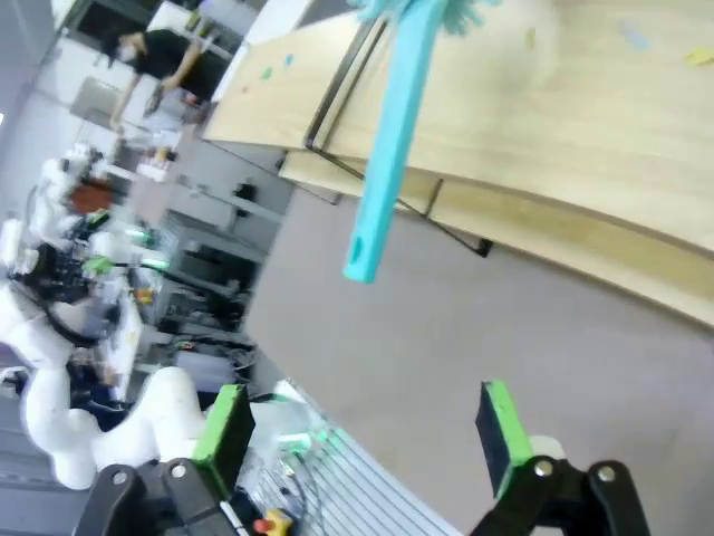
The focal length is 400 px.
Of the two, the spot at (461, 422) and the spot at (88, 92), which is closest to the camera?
spot at (461, 422)
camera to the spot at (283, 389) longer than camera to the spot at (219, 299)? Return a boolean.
false
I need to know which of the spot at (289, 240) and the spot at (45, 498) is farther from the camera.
spot at (45, 498)
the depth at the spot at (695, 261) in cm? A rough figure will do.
27
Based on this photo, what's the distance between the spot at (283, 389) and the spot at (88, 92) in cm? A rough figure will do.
572
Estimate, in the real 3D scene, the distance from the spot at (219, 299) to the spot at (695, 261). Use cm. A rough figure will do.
246
